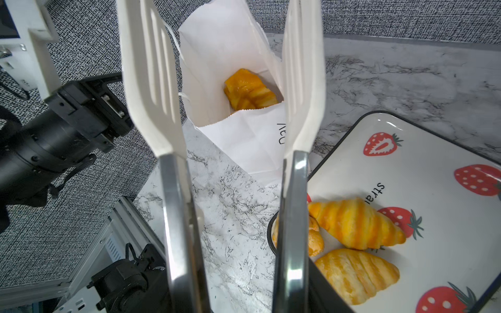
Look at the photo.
**Where would the croissant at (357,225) land, bottom or top, once the image is given a quarter-turn clockwise?**
Bottom

**Should an alarm that triggers when the croissant is right of the gripper in the camera view stay silent?**
No

